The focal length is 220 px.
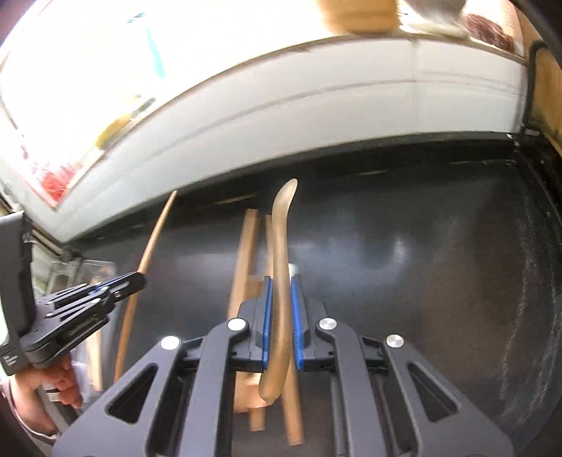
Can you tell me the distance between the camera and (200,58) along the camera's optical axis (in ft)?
0.511

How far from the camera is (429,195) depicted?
0.182 metres

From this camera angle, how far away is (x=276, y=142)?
0.224 m

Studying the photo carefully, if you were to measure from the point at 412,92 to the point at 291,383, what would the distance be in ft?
0.914

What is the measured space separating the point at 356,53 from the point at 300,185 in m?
0.159

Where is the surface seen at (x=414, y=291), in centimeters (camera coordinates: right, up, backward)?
(10.8, -4.8, -14.5)

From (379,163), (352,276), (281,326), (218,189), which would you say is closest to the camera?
(281,326)

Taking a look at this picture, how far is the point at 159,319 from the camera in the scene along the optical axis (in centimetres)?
21.6

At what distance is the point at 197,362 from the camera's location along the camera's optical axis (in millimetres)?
64

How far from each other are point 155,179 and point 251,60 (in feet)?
0.728

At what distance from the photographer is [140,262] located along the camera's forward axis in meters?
0.289

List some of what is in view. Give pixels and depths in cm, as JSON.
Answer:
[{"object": "brown translucent spoon", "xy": [281, 253], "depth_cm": 12.8}, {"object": "black table", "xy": [422, 264], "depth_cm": 15.4}]

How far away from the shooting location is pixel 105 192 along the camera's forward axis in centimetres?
29.9

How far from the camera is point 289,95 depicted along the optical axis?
17.3 centimetres

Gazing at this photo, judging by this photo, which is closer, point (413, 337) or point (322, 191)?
point (413, 337)

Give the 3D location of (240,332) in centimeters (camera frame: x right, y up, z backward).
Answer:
(-1.6, -3.8, -7.5)

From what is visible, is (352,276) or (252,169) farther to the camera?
(252,169)

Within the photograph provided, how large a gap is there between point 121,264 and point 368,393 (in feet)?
1.351
